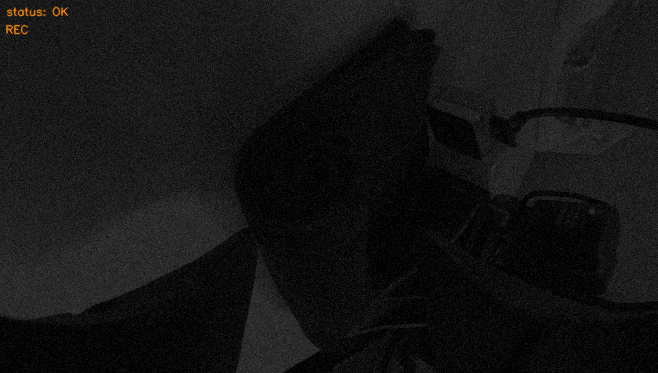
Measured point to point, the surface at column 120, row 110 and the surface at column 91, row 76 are 0.013 m apart.
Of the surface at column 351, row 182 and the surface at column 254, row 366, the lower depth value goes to the surface at column 351, row 182.
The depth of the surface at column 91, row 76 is 0.113 m.
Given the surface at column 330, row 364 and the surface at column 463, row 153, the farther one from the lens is the surface at column 330, row 364.
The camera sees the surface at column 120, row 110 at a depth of 0.123 m.
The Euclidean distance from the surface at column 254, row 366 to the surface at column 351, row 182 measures 0.162 m.
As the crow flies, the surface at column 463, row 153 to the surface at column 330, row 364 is 0.226 m.
